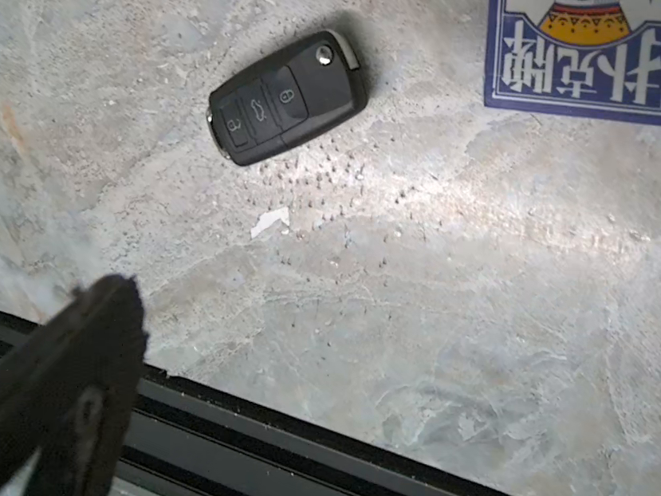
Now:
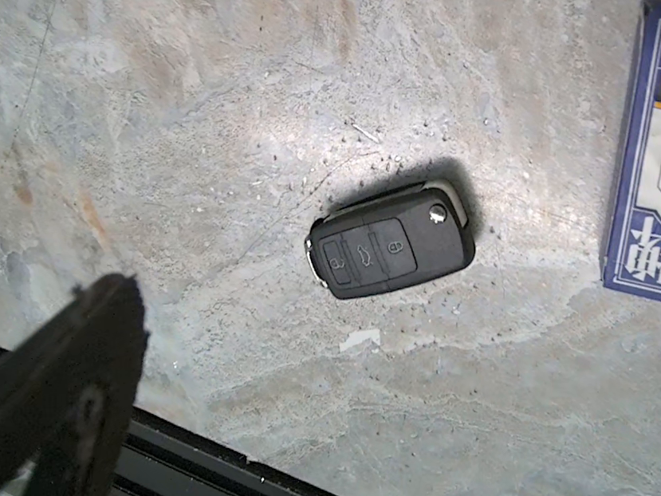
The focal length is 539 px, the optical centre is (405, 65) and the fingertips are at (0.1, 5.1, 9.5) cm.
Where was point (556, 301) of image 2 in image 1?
[454, 149]
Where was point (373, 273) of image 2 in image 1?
[268, 128]
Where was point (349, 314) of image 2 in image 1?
[258, 194]
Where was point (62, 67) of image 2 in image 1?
out of view
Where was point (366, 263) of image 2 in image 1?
[260, 118]
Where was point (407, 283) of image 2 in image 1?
[301, 135]
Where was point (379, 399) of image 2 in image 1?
[292, 285]
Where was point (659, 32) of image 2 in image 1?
out of view
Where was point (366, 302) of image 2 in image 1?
[271, 175]
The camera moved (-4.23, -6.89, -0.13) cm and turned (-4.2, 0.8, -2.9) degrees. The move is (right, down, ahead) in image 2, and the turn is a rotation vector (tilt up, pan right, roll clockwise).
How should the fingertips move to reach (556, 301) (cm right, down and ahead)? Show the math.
In image 1: (454, 149)
Lens distortion: small
Without the rotation = (454, 149) rotated by (4.2, -0.8, 2.9) degrees = (443, 111)
Shift in y = 111 - 301 = -190 px
Pixels from centre = 111 - 65 = 46 px
Depth = (focal length · move down - pixels from centre · move ahead) / shift = (539 · (-6.89) - 46 · (-0.13)) / (-190) = (-3713.71 - (-5.98)) / (-190) = -3707.73 / (-190) = 19.5 cm
Right of the camera ≈ 5.5 cm
Down from the camera ≈ 7.9 cm
From the fingertips = (right, down, depth) - fingertips = (5.5, 7.9, 19.5) - (0.1, 5.1, 9.5) = (5.4, 2.8, 10.0) cm
Would the fingertips close on that exact spot? no
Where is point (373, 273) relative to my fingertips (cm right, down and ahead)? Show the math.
In image 1: (268, 128)
Lens distortion: small
Without the rotation = (268, 128) rotated by (4.2, -0.8, 2.9) degrees = (259, 81)
Shift in y = 81 - 273 = -192 px
Pixels from centre = 81 - 65 = 16 px
Depth = (focal length · move down - pixels from centre · move ahead) / shift = (539 · (-6.89) - 16 · (-0.13)) / (-192) = (-3713.71 - (-2.08)) / (-192) = -3711.63 / (-192) = 19.3 cm
Right of the camera ≈ -1.1 cm
Down from the camera ≈ 7.0 cm
From the fingertips = (right, down, depth) - fingertips = (-1.1, 7.0, 19.3) - (0.1, 5.1, 9.5) = (-1.2, 1.9, 9.8) cm
Would the fingertips close on that exact spot? no
